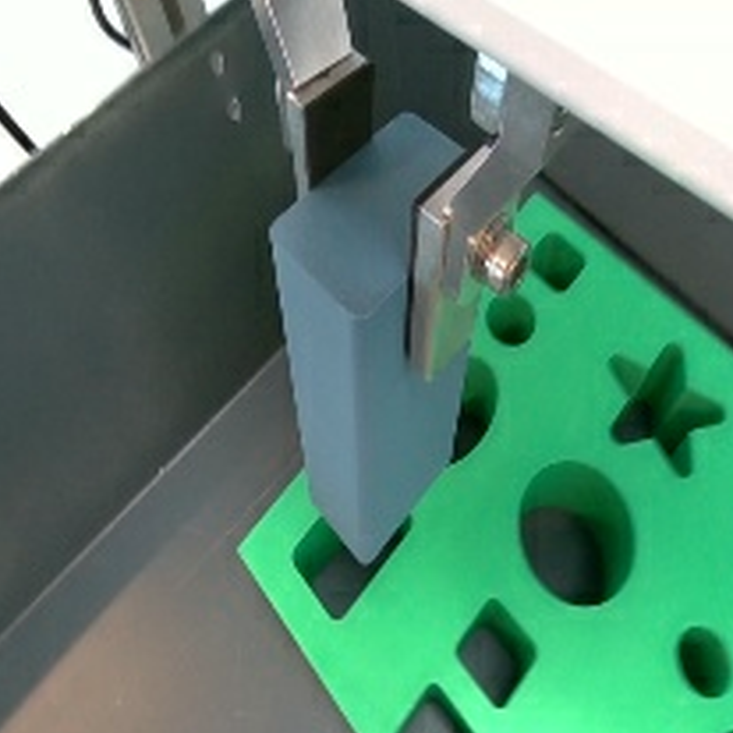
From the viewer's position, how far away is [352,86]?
5.12 inches

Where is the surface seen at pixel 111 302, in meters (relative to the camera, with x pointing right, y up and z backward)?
(-0.132, 0.025, -0.283)

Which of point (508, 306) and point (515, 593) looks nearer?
point (515, 593)

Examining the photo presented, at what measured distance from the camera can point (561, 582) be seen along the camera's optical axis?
293mm

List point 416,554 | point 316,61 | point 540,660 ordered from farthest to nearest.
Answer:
point 416,554 → point 540,660 → point 316,61

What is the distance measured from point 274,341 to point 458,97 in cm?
17.7

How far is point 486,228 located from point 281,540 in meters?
0.189

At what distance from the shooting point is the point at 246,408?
1.147 feet

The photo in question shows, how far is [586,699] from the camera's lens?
22.8 centimetres

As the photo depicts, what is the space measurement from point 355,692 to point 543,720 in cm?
7.9

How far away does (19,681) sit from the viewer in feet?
0.973

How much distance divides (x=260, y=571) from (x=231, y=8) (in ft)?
0.667

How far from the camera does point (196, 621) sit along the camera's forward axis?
30.2cm

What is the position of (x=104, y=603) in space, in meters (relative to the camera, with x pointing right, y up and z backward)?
(-0.151, -0.102, -0.310)

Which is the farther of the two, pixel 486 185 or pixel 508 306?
pixel 508 306

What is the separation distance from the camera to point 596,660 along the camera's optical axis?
0.233 m

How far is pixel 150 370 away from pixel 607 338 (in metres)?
0.250

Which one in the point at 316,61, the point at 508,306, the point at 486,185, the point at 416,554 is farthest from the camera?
the point at 508,306

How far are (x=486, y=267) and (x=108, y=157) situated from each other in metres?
0.216

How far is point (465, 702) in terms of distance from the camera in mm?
231

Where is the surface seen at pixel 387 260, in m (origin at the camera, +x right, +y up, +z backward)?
(0.005, 0.018, -0.124)

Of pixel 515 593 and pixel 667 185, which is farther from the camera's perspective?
pixel 667 185

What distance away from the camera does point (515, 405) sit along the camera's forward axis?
0.925 ft
